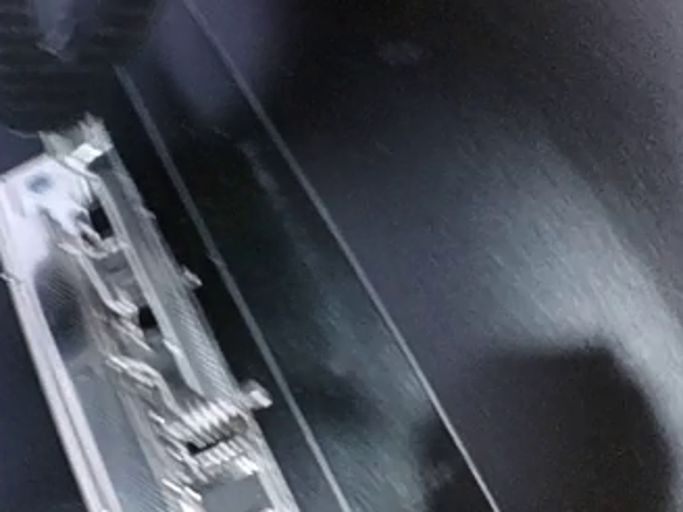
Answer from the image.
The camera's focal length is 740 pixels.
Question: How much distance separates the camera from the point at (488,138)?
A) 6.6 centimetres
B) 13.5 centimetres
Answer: B) 13.5 centimetres

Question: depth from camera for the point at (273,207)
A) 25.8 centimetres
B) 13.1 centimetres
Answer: B) 13.1 centimetres

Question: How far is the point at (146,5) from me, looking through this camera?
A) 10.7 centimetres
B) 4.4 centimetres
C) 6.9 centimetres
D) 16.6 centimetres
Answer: A) 10.7 centimetres

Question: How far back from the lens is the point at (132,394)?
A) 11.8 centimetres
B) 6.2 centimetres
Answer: A) 11.8 centimetres

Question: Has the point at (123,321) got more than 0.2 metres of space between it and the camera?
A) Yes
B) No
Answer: B) No

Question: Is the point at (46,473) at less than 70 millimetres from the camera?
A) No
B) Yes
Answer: A) No

